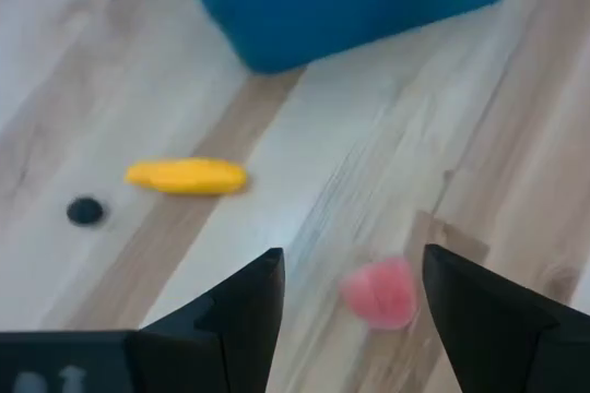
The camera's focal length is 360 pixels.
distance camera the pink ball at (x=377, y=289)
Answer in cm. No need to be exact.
17cm or so.
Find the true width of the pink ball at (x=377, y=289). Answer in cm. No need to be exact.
Approximately 3cm.
